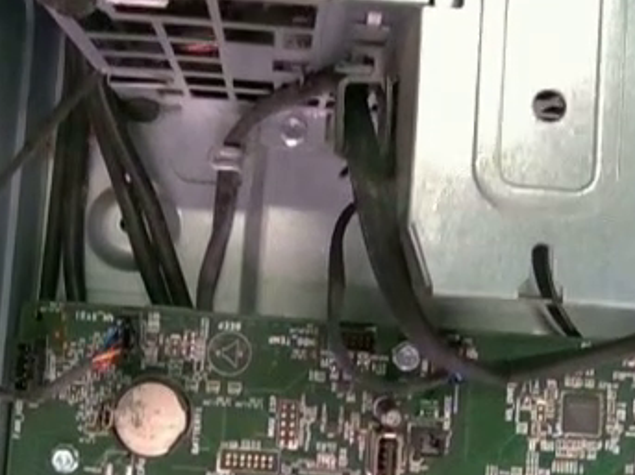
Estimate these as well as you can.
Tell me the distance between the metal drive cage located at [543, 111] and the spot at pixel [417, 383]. about 3.9 inches
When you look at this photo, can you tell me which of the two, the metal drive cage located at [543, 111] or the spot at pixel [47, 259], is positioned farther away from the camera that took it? the spot at pixel [47, 259]
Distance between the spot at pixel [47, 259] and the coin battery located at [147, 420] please about 2.3 inches
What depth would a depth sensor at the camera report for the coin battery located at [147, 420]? about 7.9 inches
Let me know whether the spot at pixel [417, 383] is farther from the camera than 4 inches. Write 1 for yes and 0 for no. 1
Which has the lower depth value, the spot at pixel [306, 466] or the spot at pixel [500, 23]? the spot at pixel [500, 23]
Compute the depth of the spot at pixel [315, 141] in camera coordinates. about 9.0 inches
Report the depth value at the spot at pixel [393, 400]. about 8.3 inches
